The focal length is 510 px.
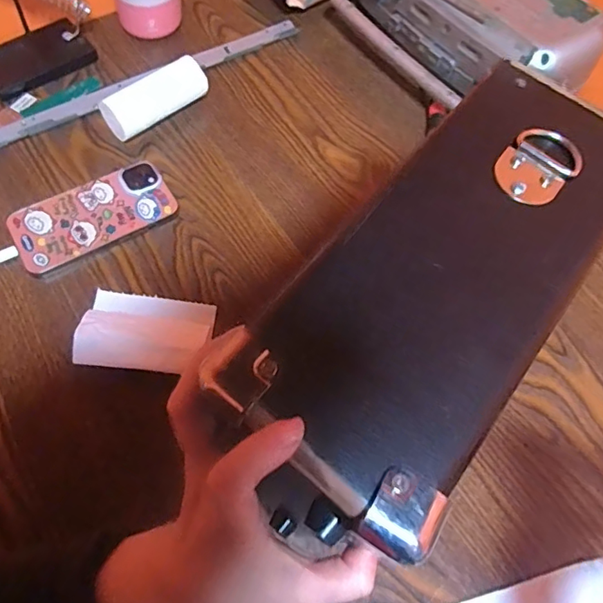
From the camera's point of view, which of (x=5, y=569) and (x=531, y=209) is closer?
(x=531, y=209)

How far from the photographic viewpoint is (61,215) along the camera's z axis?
43.7cm

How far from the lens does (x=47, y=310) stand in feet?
1.34

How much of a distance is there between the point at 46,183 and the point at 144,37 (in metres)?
0.21

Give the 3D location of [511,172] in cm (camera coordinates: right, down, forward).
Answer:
(9.6, -6.0, 24.6)

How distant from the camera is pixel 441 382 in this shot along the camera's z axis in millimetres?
202

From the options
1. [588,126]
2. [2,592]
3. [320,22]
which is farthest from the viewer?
[320,22]

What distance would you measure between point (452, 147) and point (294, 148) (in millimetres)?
294

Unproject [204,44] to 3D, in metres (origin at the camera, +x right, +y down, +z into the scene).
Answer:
(-0.111, -0.294, 0.564)

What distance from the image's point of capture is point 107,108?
18.11 inches

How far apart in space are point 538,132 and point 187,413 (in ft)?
0.68

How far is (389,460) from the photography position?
18.5 centimetres

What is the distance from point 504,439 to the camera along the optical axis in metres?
0.42

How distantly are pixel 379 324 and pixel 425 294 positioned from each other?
2.5 centimetres

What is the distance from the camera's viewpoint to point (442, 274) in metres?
0.22

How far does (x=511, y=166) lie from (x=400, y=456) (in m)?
0.15

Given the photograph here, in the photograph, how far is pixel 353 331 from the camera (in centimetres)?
20.4

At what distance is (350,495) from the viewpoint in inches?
7.06

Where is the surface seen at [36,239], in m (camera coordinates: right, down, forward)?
(-0.234, -0.055, 0.424)

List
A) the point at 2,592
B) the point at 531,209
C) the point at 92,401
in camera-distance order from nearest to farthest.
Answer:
the point at 531,209
the point at 2,592
the point at 92,401

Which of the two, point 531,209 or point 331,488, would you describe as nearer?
point 331,488

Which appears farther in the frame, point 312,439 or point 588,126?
point 588,126

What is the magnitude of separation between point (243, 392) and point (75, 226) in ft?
1.07
